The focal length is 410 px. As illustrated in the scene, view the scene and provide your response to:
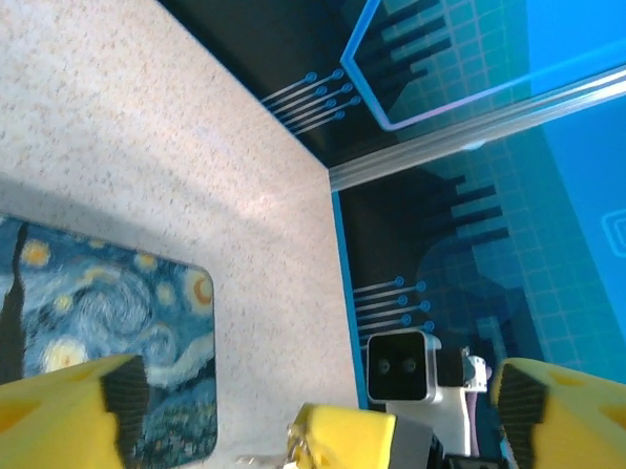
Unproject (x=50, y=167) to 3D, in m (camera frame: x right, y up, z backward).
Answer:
(-0.194, 0.050, -0.299)

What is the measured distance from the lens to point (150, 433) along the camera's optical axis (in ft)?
0.759

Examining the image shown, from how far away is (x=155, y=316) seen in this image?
25.7 cm

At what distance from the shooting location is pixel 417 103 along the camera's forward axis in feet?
2.407

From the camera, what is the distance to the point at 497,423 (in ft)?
2.113

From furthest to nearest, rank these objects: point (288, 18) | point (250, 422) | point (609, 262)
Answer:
point (609, 262), point (288, 18), point (250, 422)

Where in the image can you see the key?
[267, 463]

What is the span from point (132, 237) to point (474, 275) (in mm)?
588

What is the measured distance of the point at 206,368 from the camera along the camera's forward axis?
28.4 centimetres

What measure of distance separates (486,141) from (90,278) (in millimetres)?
758

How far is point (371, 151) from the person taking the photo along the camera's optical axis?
0.856 m

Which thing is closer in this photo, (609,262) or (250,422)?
(250,422)

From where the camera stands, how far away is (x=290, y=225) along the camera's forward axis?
637 mm

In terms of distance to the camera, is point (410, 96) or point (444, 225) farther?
point (444, 225)

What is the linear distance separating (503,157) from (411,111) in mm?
197

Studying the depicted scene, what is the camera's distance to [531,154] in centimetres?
74.5

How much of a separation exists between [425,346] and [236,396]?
0.249 meters

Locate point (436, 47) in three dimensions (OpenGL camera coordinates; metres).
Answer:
(0.190, 0.288, -0.622)
